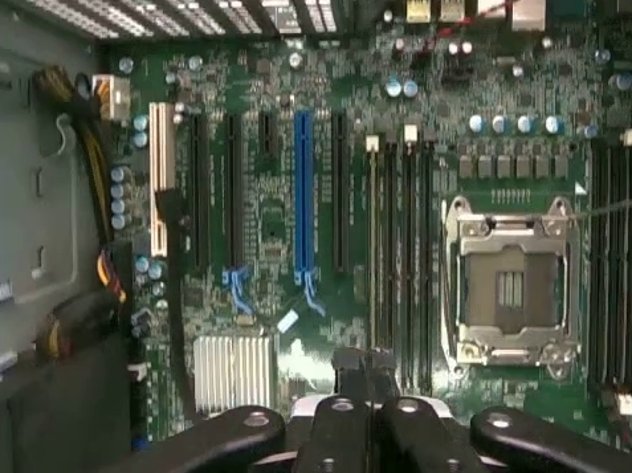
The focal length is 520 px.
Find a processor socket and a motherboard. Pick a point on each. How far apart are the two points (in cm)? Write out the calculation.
Processor socket: at (513, 262), depth: about 29.2 cm
Motherboard: at (452, 203), depth: about 29.5 cm
Gap in the image plane: about 4.7 cm
Depth gap = 29.5 - 29.2 = 0.3 cm
Distance = sqrt(gap in the image plane^2 + depth gap^2) = sqrt(4.7^2 + 0.3^2) = 4.7 cm
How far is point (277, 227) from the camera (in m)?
0.304
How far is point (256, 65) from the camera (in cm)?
30.1
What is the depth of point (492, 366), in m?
0.298
